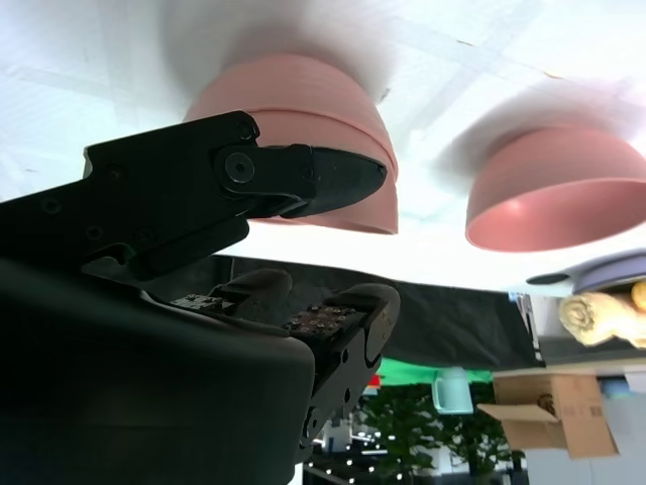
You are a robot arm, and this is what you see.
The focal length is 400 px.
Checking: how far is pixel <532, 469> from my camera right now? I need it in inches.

Approximately 77.8 inches

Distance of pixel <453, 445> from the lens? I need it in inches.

Approximately 140.4 inches

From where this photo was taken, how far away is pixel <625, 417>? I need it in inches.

Approximately 65.3 inches

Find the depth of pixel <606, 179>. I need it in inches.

Approximately 8.2 inches

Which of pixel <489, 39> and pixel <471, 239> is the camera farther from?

Pixel <471, 239>

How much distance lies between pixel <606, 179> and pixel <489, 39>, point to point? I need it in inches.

Approximately 3.8 inches

